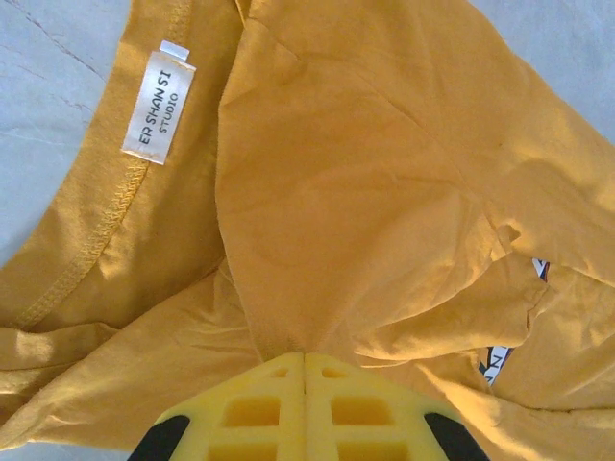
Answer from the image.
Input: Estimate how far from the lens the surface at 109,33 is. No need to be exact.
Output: ~6 in
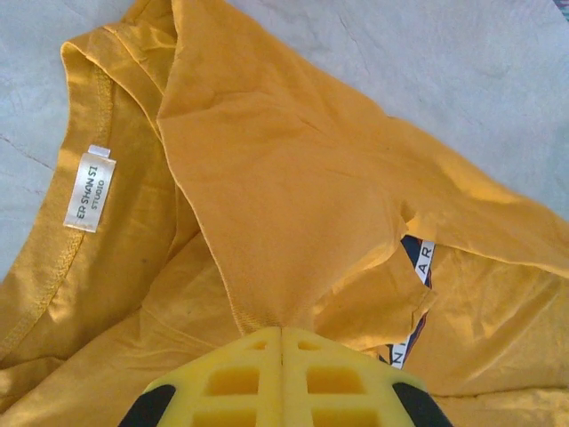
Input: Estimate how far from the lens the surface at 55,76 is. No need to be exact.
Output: ~7 in
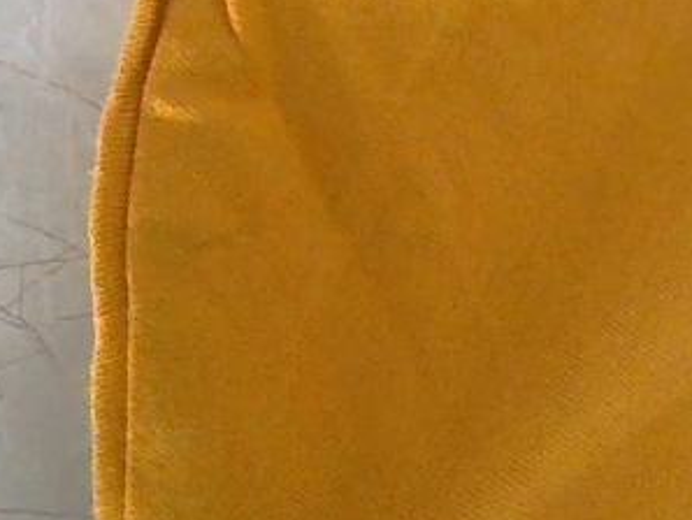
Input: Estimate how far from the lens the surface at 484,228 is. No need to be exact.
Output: ~4 in
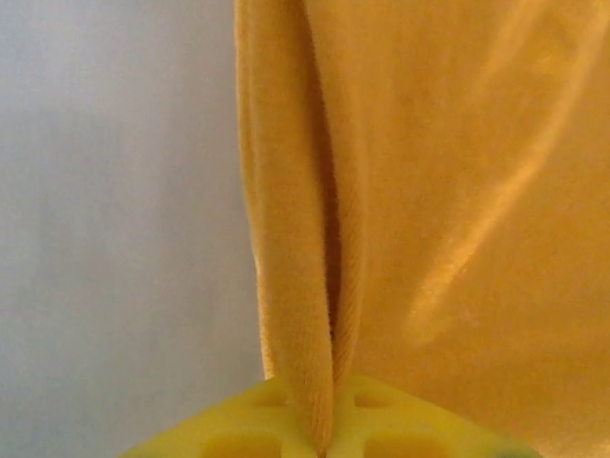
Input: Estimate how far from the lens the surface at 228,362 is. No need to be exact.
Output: ~4 in
